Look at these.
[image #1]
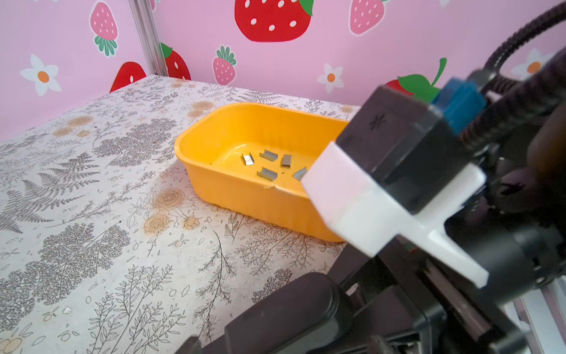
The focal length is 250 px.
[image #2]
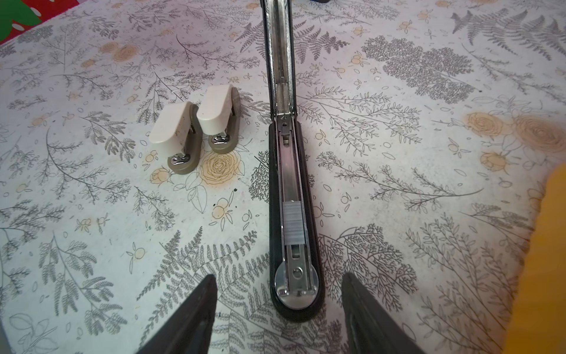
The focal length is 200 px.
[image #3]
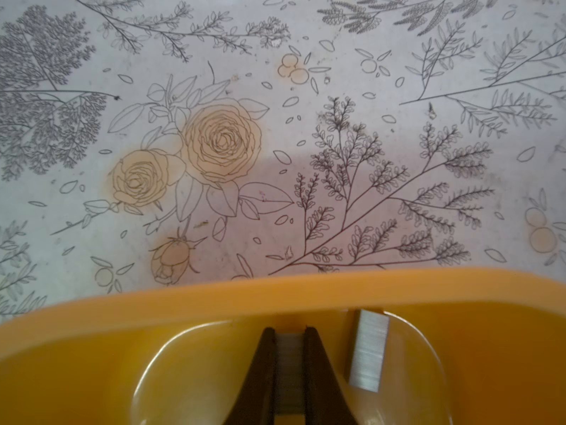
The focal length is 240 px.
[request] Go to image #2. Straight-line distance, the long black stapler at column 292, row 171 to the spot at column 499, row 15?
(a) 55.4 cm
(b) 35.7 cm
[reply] b
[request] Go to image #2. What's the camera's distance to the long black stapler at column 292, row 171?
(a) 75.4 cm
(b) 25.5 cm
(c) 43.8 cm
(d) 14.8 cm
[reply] d
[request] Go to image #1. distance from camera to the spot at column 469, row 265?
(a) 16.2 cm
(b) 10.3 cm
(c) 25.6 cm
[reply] b
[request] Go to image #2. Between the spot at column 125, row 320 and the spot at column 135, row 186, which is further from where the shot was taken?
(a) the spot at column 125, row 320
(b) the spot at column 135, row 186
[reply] b
